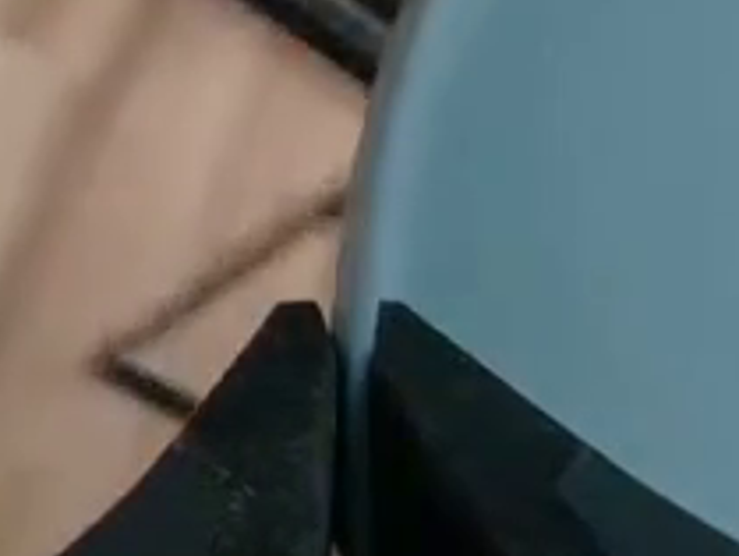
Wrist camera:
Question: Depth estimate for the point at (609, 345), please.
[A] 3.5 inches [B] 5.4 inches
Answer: B

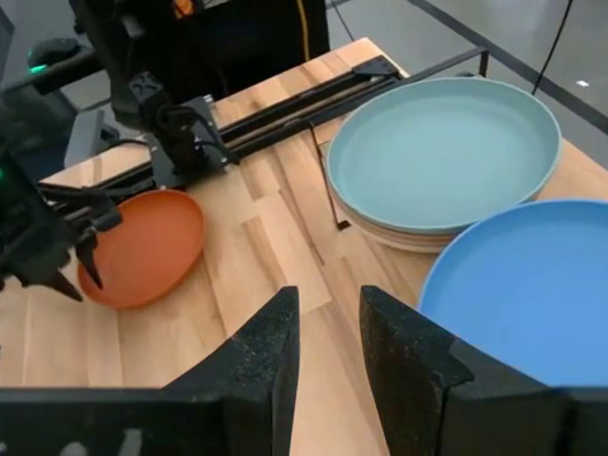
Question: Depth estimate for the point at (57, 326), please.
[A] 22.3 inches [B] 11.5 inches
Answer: A

